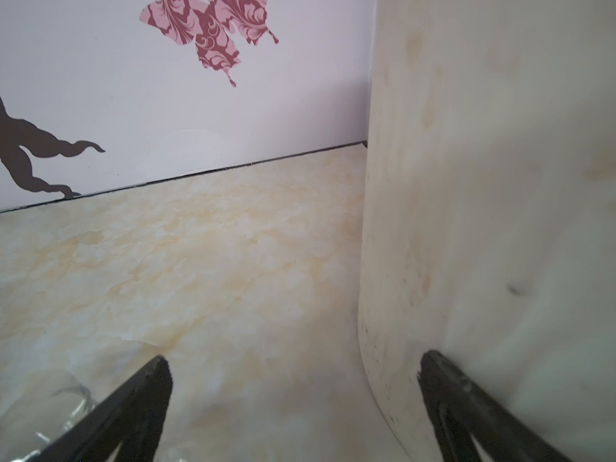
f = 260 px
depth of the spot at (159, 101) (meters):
0.387
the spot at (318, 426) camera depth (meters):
0.184
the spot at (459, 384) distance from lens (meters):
0.079
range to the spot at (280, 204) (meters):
0.357
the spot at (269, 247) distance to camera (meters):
0.302
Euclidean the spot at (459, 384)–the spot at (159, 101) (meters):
0.476
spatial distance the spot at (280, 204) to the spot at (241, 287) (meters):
0.133
